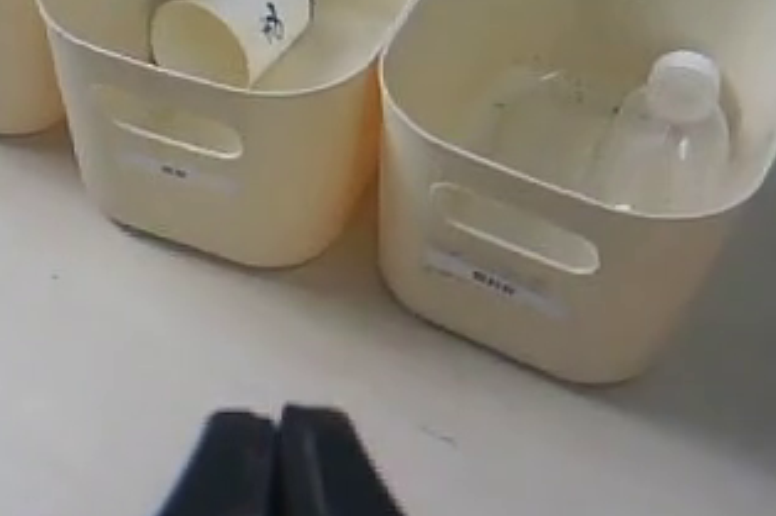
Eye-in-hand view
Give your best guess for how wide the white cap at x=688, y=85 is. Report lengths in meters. 0.036 m
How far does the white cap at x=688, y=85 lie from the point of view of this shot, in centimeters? 61.9 cm
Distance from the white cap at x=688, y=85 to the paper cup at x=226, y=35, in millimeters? 253 mm
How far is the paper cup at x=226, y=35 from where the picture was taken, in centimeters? 69.8 cm
